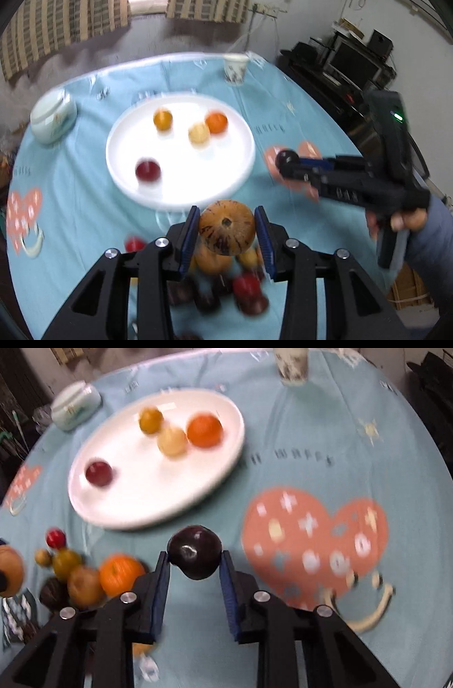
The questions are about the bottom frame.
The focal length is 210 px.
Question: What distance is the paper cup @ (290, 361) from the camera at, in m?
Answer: around 0.26 m

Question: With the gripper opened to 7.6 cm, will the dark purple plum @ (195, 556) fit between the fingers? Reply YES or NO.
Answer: YES

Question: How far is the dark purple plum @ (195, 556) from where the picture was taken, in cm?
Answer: around 11 cm

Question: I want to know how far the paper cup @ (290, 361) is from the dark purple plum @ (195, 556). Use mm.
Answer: around 340 mm

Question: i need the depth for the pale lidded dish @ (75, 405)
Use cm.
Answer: around 38 cm

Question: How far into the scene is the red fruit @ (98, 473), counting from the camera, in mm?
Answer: around 250 mm

